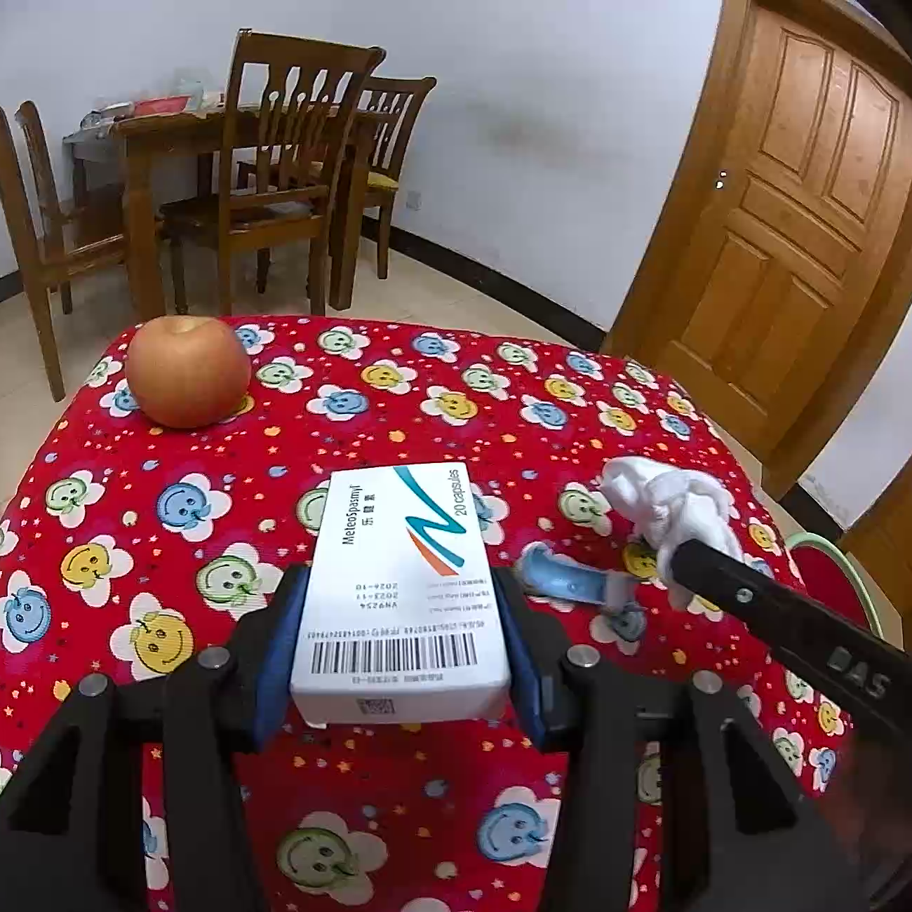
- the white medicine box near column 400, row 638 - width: 4.8 cm
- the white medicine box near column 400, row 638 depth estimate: 9.4 cm
